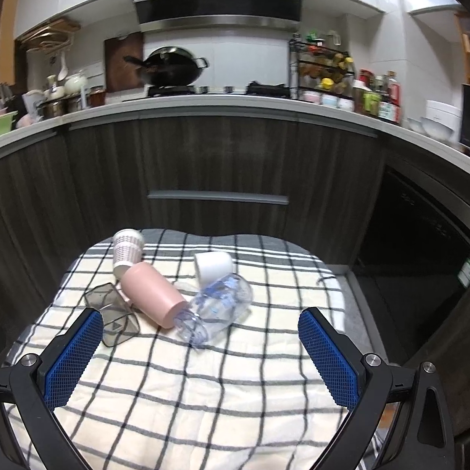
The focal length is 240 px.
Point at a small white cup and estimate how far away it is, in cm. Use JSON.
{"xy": [212, 265], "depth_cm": 41.1}
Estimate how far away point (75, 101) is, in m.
1.106
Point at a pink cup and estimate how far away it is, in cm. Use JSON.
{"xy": [151, 293], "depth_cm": 36.3}
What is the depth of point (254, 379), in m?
0.289
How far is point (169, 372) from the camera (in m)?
0.304
